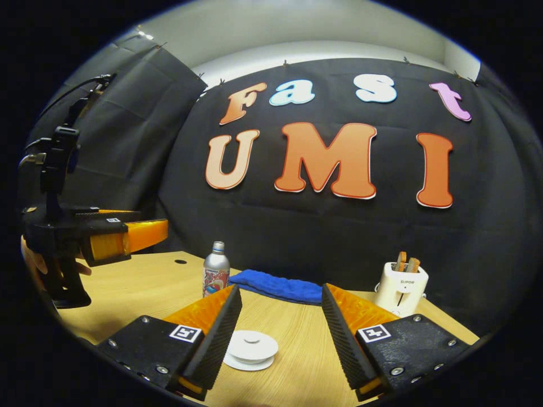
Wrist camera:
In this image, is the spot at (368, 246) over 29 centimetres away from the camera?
Yes.
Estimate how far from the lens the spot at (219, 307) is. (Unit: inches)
4.0 inches.
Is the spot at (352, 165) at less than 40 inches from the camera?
Yes.
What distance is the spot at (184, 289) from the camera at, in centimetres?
42.1 centimetres.
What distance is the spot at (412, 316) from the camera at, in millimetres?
55 millimetres.
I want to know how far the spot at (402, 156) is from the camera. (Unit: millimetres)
469 millimetres.
